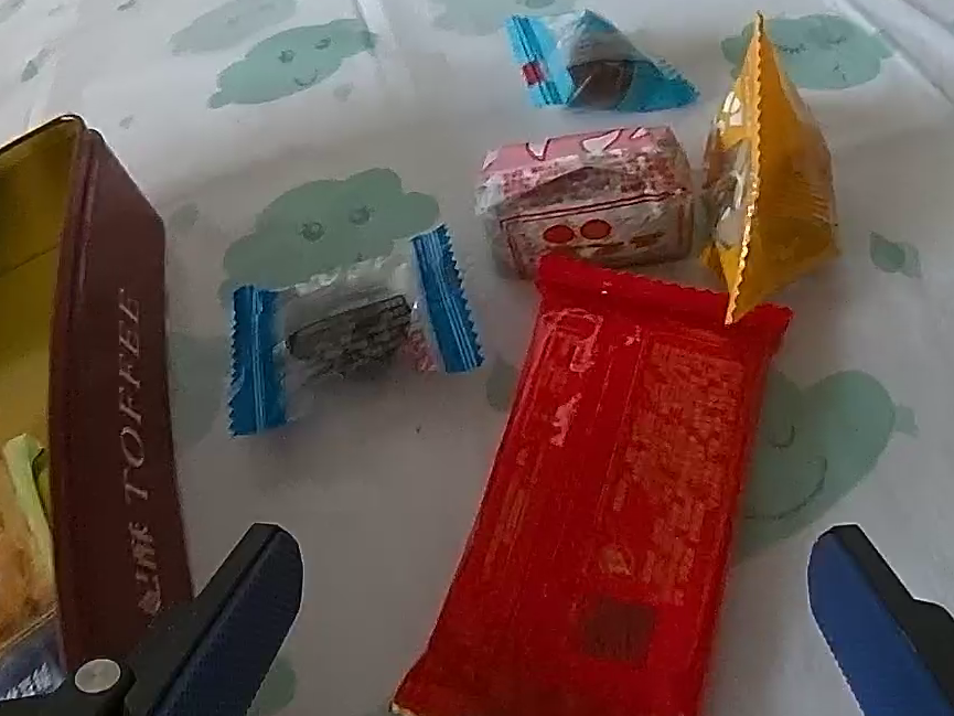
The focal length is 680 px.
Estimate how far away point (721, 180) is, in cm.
15.7
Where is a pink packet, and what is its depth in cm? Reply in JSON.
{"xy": [587, 196], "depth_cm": 15.1}
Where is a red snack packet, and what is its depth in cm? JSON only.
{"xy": [617, 522], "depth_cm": 13.4}
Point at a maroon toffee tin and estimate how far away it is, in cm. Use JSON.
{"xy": [118, 391], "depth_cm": 13.7}
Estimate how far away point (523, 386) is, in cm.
14.9
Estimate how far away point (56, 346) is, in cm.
11.7
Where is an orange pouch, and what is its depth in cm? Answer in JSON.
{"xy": [765, 191], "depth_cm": 14.2}
